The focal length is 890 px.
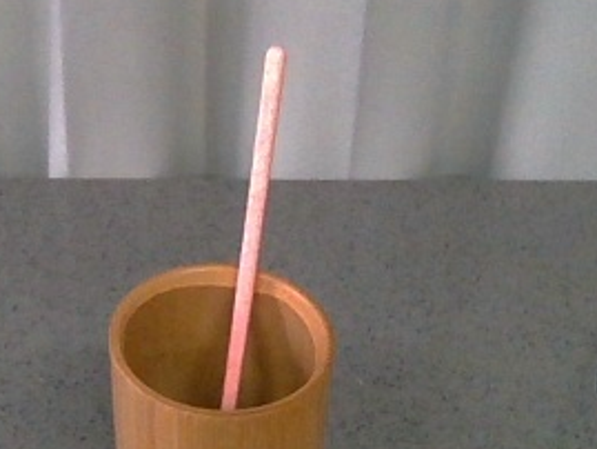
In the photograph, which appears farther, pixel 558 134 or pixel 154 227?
pixel 558 134

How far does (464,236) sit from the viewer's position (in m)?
0.631

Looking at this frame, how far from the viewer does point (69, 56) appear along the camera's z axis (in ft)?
1.933

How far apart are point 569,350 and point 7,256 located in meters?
0.348

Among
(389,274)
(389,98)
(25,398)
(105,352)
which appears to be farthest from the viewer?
(389,98)

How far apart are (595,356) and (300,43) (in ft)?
0.875

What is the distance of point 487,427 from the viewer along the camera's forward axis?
0.489 metres

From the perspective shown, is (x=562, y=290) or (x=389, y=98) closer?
(x=562, y=290)

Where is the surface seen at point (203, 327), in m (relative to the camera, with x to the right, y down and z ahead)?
(-0.040, 0.043, 0.371)

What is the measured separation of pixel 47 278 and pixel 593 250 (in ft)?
1.190

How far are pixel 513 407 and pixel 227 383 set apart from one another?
0.204 m

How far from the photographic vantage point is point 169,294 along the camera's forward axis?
0.355m

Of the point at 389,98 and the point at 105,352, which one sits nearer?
the point at 105,352

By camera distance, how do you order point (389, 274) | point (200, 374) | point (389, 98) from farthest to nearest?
point (389, 98) > point (389, 274) > point (200, 374)

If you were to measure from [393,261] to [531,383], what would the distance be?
121mm

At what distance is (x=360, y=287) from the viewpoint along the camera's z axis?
577 mm

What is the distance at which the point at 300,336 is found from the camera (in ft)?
1.150

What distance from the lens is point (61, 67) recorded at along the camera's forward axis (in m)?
0.596

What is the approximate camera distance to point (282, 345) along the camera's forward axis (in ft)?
1.190

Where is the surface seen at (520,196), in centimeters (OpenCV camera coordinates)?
(15.9, -2.2, 68.0)

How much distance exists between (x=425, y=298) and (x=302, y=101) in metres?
0.166

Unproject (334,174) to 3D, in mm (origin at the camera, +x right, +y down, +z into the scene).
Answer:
(25, -38, 678)

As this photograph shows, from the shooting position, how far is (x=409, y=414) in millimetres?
492
